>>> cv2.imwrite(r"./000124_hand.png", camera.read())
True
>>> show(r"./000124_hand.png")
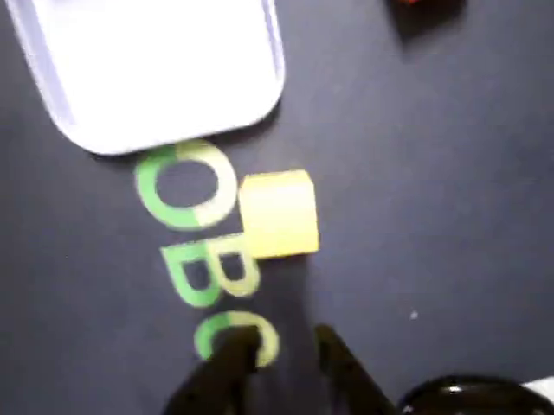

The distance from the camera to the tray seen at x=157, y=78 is 9 cm.
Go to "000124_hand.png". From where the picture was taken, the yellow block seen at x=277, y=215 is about 9 cm away.
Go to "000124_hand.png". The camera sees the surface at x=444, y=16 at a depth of 9 cm.
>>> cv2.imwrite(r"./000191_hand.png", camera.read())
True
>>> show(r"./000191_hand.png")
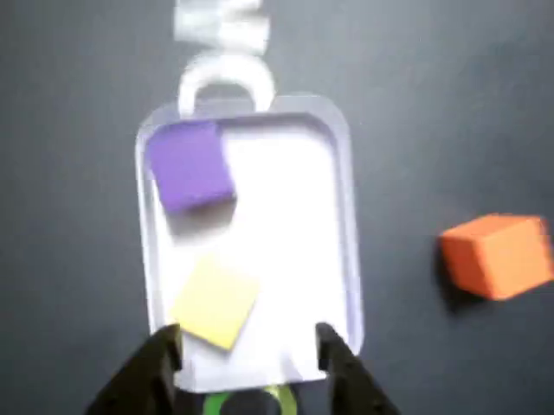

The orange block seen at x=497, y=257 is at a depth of 10 cm.
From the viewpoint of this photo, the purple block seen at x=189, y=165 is 10 cm away.
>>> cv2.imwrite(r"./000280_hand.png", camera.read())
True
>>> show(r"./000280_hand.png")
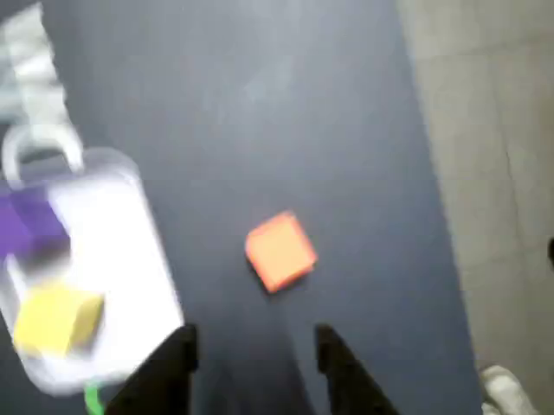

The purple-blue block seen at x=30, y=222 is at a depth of 12 cm.
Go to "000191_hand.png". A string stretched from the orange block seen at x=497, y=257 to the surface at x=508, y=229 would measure 1 cm.
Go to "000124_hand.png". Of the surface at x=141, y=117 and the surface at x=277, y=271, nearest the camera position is the surface at x=141, y=117.
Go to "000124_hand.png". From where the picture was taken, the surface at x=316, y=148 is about 10 cm away.
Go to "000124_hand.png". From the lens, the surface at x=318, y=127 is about 10 cm away.
